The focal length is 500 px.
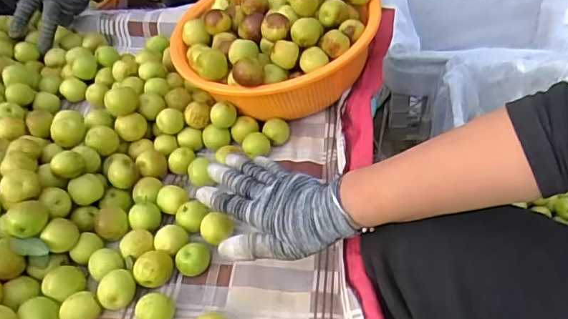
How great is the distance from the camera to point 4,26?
2.580ft

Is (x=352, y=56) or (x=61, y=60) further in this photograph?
(x=61, y=60)

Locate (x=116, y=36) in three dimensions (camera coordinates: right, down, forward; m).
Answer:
(-0.252, -0.190, 0.801)

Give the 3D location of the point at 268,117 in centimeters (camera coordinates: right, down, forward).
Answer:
(-1.7, -5.1, 61.2)

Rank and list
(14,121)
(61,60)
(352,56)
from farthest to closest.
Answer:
(61,60), (14,121), (352,56)

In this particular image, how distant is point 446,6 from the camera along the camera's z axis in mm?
1096

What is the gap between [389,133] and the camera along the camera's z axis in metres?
1.090

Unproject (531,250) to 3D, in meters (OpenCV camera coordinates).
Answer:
(0.211, 0.078, 0.402)

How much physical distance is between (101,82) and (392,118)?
0.594 meters

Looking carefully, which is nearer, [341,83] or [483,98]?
[341,83]

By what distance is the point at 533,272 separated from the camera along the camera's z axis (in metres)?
0.394

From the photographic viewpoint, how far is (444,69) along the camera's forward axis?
2.918ft

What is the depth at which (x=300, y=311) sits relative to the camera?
471 millimetres

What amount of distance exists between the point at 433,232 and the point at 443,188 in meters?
0.052

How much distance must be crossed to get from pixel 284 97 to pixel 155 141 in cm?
16.7

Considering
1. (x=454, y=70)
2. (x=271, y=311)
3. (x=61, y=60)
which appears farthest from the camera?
(x=454, y=70)

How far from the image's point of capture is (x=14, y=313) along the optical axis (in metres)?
0.476

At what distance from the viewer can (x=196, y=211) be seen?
53.7 centimetres

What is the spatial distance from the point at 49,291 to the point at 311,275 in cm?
24.2

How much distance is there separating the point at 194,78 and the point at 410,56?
0.488 metres

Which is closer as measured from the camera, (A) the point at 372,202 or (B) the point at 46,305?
(A) the point at 372,202

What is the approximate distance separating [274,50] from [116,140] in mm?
208

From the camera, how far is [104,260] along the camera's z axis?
513 mm
